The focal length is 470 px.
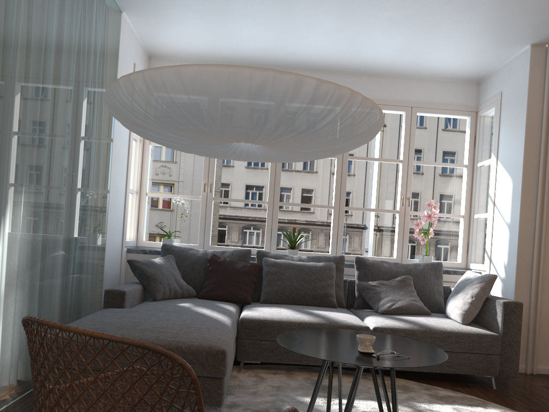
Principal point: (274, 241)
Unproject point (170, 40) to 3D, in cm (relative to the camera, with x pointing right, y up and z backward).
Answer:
(-98, 189, -446)

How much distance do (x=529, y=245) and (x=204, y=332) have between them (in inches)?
116

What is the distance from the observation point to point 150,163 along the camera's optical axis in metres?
62.2

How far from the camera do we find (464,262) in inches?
196

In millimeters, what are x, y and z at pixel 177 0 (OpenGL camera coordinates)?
(-752, 1875, -3685)

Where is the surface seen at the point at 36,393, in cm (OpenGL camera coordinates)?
(-68, -43, -135)

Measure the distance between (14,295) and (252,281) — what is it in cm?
199

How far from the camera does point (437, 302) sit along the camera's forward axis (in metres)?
4.22

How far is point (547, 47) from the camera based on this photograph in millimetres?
4019

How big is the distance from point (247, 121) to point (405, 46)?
2802 millimetres

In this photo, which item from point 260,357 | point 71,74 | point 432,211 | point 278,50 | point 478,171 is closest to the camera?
point 71,74

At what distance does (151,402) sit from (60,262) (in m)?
2.25

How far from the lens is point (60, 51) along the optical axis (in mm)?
2854

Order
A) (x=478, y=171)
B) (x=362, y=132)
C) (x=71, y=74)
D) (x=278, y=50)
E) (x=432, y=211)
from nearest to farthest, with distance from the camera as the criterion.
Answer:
(x=362, y=132) → (x=71, y=74) → (x=278, y=50) → (x=432, y=211) → (x=478, y=171)

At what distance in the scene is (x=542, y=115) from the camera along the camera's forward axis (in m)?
4.04

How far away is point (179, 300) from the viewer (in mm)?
3811

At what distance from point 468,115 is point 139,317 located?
3.96 m

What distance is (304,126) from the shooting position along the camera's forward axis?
212 cm

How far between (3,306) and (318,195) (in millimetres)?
57298

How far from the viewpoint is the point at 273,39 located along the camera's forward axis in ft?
14.0

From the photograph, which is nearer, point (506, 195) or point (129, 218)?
point (506, 195)

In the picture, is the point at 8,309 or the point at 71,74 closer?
the point at 8,309

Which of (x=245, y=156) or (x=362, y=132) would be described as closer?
(x=362, y=132)
